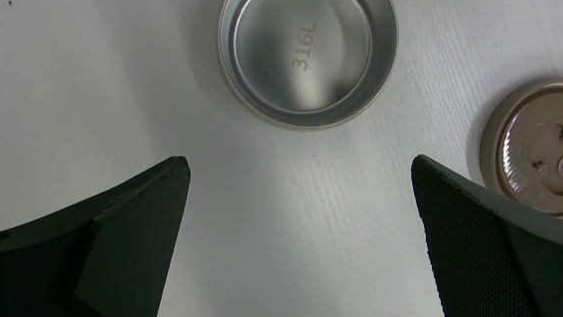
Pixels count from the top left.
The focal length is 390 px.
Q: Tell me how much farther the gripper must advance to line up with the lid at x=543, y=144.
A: ~0.09 metres
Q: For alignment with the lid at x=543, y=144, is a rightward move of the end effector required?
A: Yes
